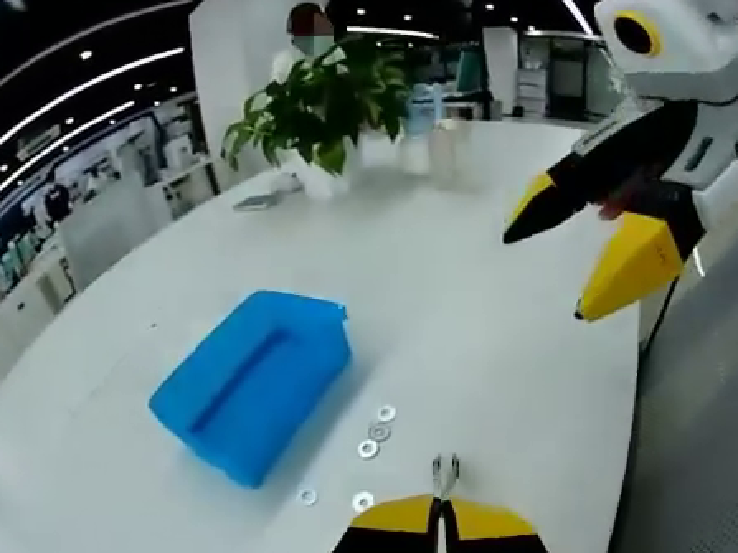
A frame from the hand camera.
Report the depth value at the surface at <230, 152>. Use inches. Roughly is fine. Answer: Somewhere near 27 inches.
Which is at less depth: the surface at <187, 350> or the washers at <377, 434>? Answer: The nearer one is the washers at <377, 434>.
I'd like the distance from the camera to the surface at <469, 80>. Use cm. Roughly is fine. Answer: The depth is 168 centimetres.
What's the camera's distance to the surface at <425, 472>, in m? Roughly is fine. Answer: Somewhere near 0.21 metres.
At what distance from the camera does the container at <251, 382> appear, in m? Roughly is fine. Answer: Roughly 0.32 metres from the viewpoint.
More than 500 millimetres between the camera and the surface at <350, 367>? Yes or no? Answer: no
